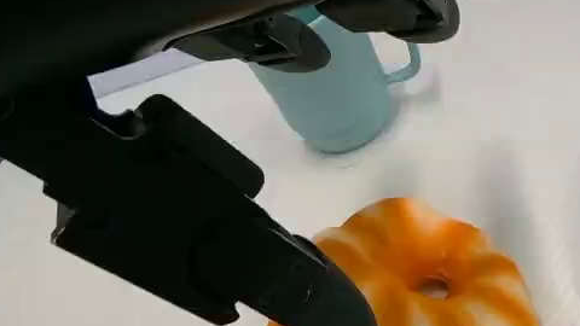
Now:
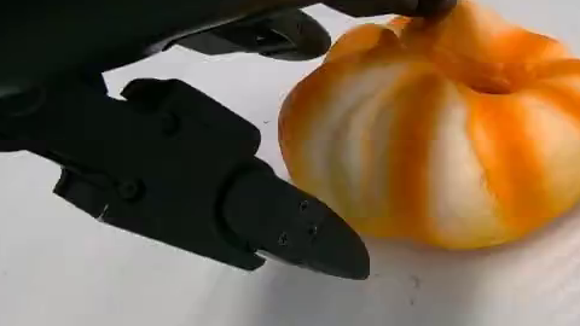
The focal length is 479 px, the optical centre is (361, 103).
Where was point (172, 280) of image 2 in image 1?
out of view
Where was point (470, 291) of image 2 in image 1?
out of view
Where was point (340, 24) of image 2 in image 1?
[280, 210]
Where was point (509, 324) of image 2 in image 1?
out of view
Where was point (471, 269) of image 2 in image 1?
out of view
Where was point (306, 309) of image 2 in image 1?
out of view
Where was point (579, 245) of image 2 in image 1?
out of view
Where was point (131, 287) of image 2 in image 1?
out of view
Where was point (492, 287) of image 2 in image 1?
out of view
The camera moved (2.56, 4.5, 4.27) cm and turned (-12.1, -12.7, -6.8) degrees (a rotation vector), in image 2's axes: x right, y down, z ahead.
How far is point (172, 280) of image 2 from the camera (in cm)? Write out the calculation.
Same point in image 1: out of view, so can't triangulate
Depth by eye ≈ 18.9 cm
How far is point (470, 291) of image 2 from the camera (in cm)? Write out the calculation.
Same point in image 1: out of view, so can't triangulate
Depth by eye ≈ 13.9 cm
